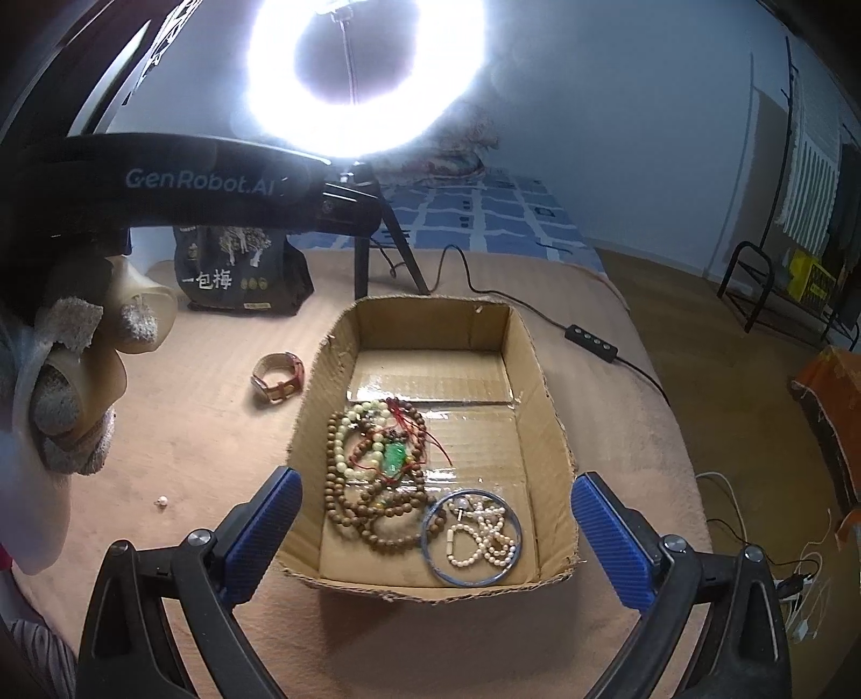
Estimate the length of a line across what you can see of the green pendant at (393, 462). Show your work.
Real size ≈ 2.7 cm
Opposite edges: (392, 476), (396, 442)
Apparent size = √((396 - 392)² + (476 - 442)²) = 34 px
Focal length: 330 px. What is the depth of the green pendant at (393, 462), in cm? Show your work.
Depth = focal length · real size / apparent size = 330 · 2.7 / 34 = 26.2 cm
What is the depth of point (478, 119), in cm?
81.7
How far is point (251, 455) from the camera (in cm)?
26.0
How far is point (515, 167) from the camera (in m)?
1.32
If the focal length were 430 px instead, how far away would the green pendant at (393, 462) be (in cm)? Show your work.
Depth = focal length · real size / apparent size = 430 · 2.7 / 34 = 34.1 cm
